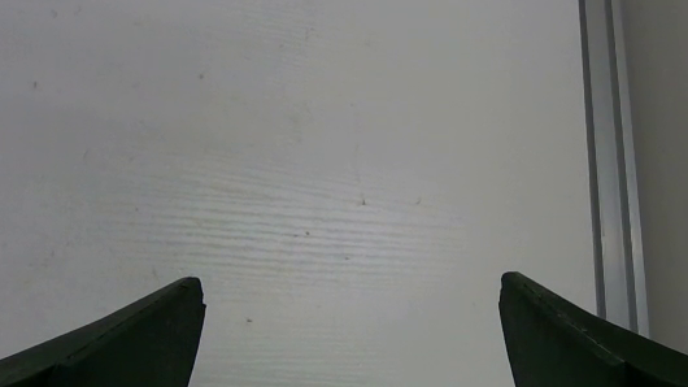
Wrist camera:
Question: How far should the hand move laterally to line up with the metal rail at (606, 99), in cm? Roughly is fine. Say it as you would aloud.
Answer: Twenty centimetres right

Question: how far forward must the claw go to be level with the metal rail at (606, 99)
(Unit: cm) Roughly is fine. Say it as you would aloud.
Answer: Twenty-seven centimetres

